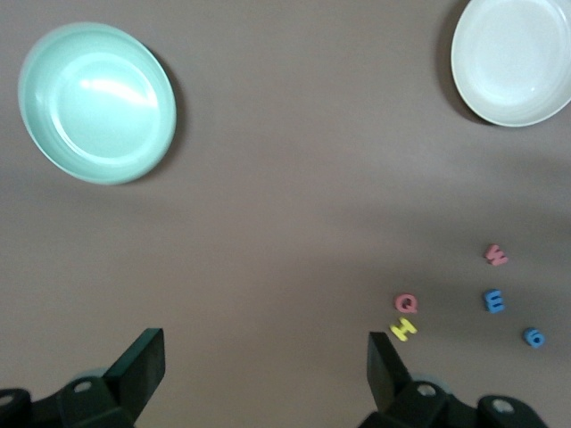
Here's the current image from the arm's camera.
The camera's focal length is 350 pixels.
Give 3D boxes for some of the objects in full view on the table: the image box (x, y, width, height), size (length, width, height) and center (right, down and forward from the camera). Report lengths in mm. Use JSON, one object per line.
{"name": "mint green plate", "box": [19, 23, 157, 162], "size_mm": [200, 193, 23], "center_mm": [-249, -143, 469]}

